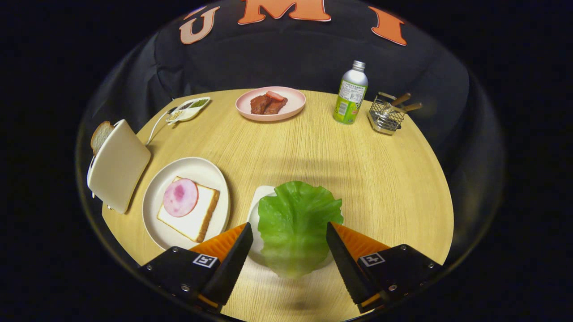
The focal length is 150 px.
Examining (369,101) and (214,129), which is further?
(369,101)

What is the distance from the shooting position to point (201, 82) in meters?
0.603

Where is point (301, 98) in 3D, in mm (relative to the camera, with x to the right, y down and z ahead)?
(33, -234, 395)

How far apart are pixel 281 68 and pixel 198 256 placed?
682 mm

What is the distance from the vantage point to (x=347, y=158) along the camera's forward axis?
0.917ft

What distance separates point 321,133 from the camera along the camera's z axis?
324 mm

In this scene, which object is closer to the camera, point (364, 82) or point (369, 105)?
point (364, 82)

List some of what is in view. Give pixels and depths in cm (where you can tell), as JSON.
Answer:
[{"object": "tabletop", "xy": [367, 170], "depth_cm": 26.2}, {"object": "pink plate", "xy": [293, 101], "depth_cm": 40.6}, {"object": "lettuce leaf", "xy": [295, 225], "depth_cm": 14.4}, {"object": "cream toaster", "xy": [118, 166]}, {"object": "small white tray", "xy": [254, 225]}, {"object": "upright green-labelled bottle", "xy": [350, 94], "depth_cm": 26.8}]

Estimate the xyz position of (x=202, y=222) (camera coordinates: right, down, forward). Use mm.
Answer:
(-130, 94, 175)

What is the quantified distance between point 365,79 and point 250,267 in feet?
1.473

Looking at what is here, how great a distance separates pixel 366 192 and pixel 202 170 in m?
0.303

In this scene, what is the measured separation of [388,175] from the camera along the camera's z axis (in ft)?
0.826

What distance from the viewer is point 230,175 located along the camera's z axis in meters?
0.259

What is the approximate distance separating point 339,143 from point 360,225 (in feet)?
0.646

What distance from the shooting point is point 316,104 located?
0.411 m

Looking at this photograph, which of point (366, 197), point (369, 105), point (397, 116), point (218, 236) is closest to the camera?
point (218, 236)

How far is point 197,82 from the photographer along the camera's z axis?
60.8cm

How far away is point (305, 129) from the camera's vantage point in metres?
0.331
